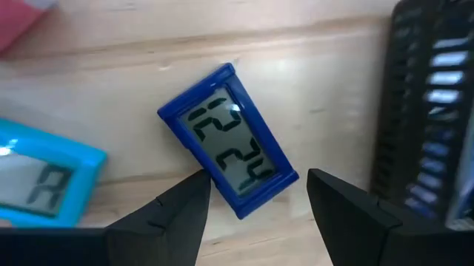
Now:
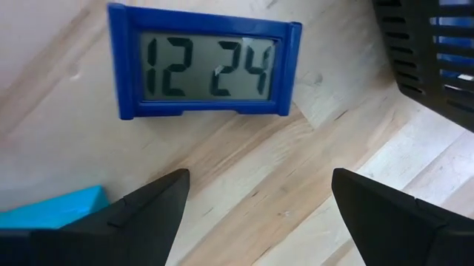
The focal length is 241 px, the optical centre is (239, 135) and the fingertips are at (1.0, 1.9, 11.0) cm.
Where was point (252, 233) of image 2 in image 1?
out of view
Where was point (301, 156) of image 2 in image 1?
[267, 233]
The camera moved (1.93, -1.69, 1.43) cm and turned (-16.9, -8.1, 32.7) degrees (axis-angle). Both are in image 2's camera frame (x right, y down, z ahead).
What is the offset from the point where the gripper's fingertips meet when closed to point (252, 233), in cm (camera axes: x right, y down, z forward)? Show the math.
Match in image 1: out of view, so can't triangulate
Estimated depth ≈ 13.4 cm
Right of the camera = (x - centre x) × depth / focal length = (252 - 239) × 13.4 / 241 = 0.7 cm
Down from the camera = (y - centre y) × depth / focal length = (233 - 135) × 13.4 / 241 = 5.4 cm
From the fingertips = (right, down, depth) - fingertips = (0.7, 5.4, 13.4) - (1.0, 1.9, 11.0) = (-0.3, 3.5, 2.4) cm
Is that point where the fingertips would close? no
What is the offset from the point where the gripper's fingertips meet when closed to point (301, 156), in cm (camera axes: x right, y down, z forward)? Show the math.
Match in image 1: (267, 233)
Lens distortion: small
With the camera's turn undone = (267, 233) rotated by (16.9, 8.1, -32.7) degrees = (327, 124)
Shift in y = 124 - 156 = -32 px
Pixels from centre = 124 - 135 = -11 px
Depth = (focal length × move down - pixels from centre × move ahead) / shift = (241 × (-1.69) - (-11) × 1.43) / (-32) = (-407.29 - (-15.73)) / (-32) = -391.56 / (-32) = 12.2 cm
Right of the camera = (x - centre x) × depth / focal length = (301 - 239) × 12.2 / 241 = 3.1 cm
Down from the camera = (y - centre y) × depth / focal length = (156 - 135) × 12.2 / 241 = 1.1 cm
From the fingertips = (right, down, depth) - fingertips = (3.1, 1.1, 12.2) - (1.0, 1.9, 11.0) = (2.1, -0.8, 1.2) cm
Is that point where the fingertips would close? maybe
